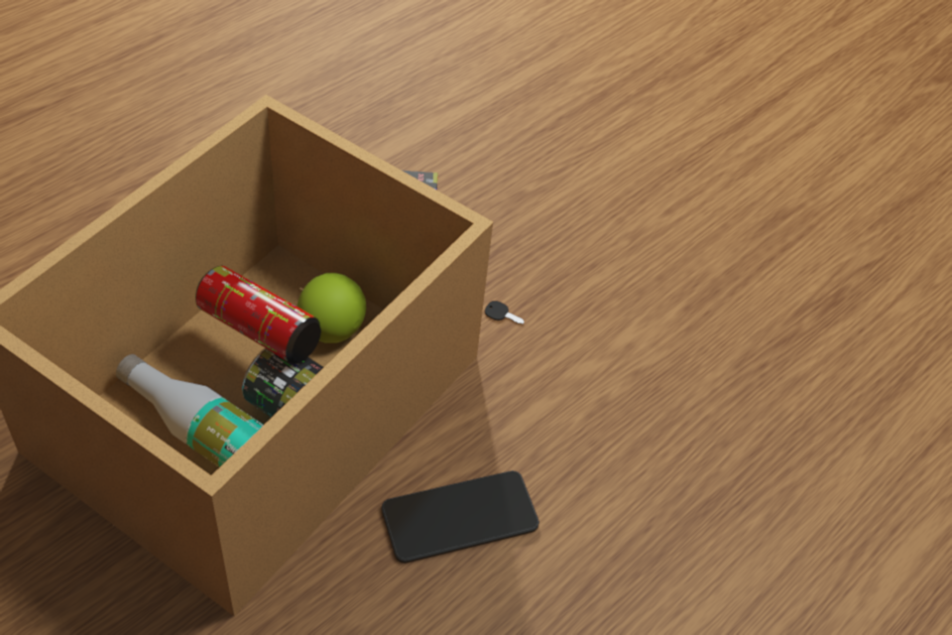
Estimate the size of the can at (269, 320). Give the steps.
Physical size ≈ 14.1 cm
Opposite edges: (200, 280), (315, 347)
Size in the image = sqrt((315 - 200)^2 + (347 - 280)^2) = 133 px
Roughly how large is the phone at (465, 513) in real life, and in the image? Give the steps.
Physical size ≈ 15.1 cm
Opposite edges: (388, 533), (529, 498)
Size in the image = sqrt((529 - 388)^2 + (533 - 498)^2) = 145 px
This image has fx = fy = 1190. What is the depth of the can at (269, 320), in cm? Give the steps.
Depth = focal length * physical size / size in the image = 1190 * 14.1 / 133 = 126.2 cm
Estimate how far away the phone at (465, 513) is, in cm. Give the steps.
Depth = focal length * physical size / size in the image = 1190 * 15.1 / 145 = 123.9 cm
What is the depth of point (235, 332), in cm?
134.4
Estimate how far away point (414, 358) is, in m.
1.188
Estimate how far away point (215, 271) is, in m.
1.240
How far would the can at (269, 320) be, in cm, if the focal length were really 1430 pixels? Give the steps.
Depth = focal length * physical size / size in the image = 1430 * 14.1 / 133 = 151.6 cm
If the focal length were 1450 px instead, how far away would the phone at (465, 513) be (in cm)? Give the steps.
Depth = focal length * physical size / size in the image = 1450 * 15.1 / 145 = 151.0 cm
